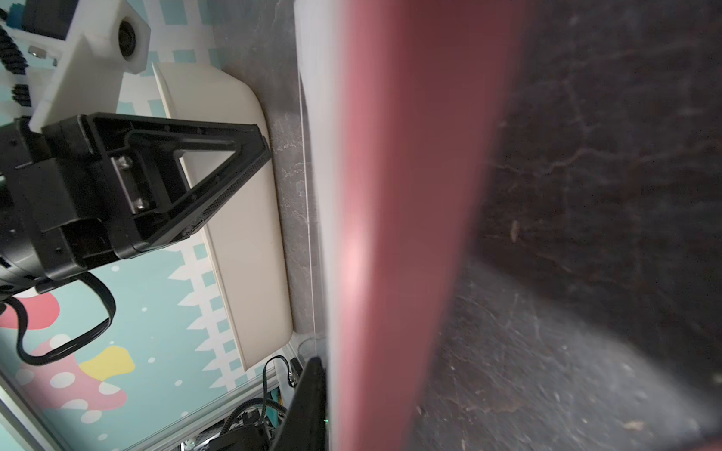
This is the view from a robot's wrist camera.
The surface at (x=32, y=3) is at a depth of 135 mm.
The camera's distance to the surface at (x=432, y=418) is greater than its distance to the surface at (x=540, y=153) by 86 mm.
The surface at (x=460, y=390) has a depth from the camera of 137 mm.
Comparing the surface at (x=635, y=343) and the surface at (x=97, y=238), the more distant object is the surface at (x=97, y=238).
